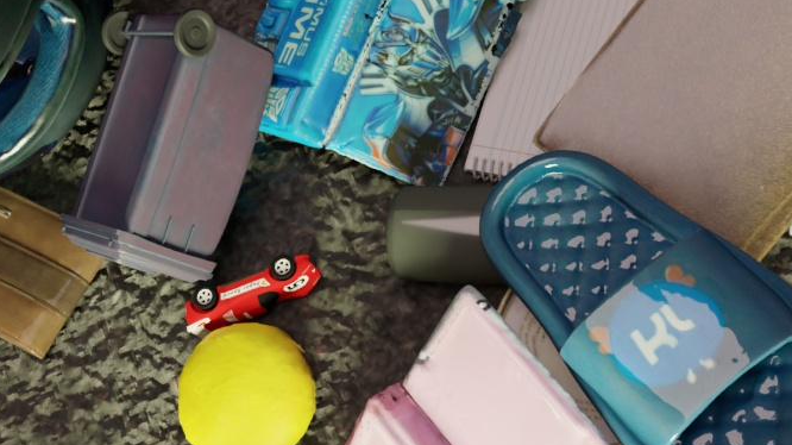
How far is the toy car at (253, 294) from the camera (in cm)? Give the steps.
Edge pixels: (185, 320), (318, 268)
Actual size ≈ 9.4 cm
Apparent size = √((318 − 185)² + (320 − 268)²) = 143 px
Focal length ≈ 1090 px
Distance from the camera = focal length × actual size ÷ apparent size = 1090 × 9.4 ÷ 143 = 71.7 cm
